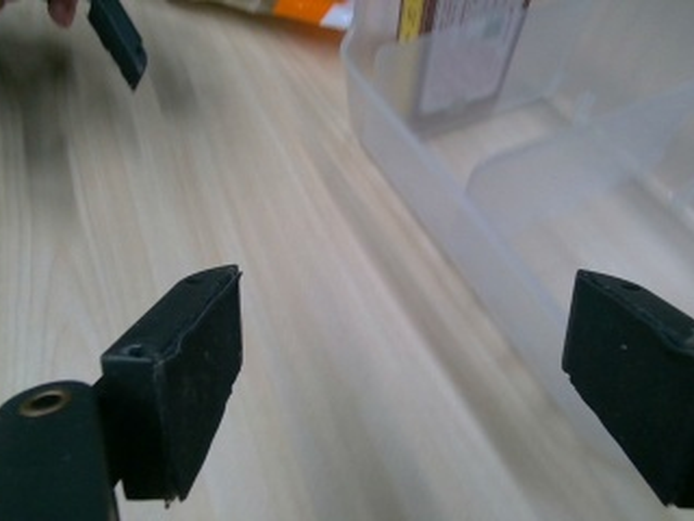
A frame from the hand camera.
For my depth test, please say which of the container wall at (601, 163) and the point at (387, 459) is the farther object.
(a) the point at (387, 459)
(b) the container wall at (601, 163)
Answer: b
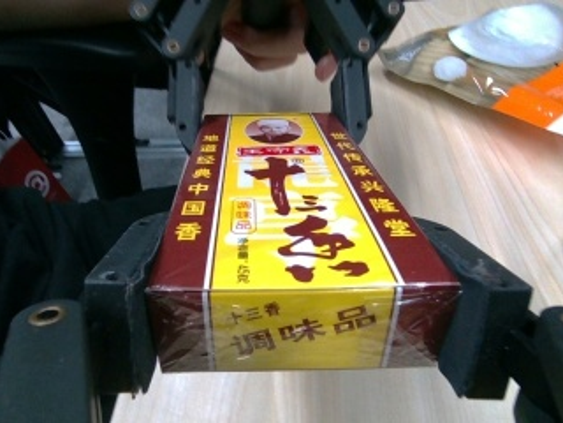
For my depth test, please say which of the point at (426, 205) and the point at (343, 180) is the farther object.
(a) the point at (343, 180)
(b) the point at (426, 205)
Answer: b
